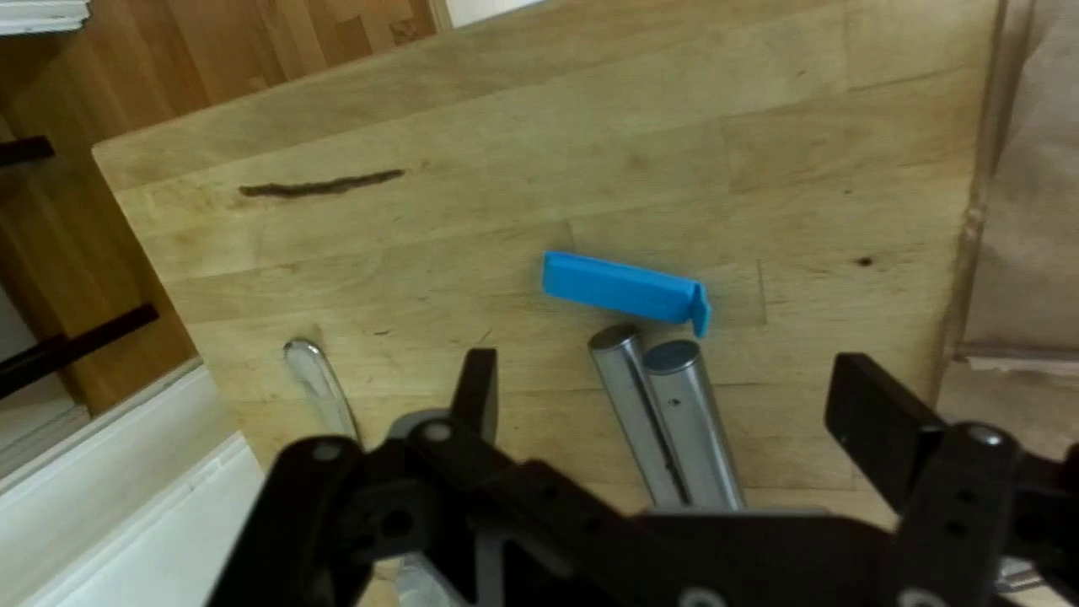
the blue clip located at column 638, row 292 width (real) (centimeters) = 1.6
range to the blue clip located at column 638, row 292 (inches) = 8.3
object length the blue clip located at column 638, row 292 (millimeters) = 59
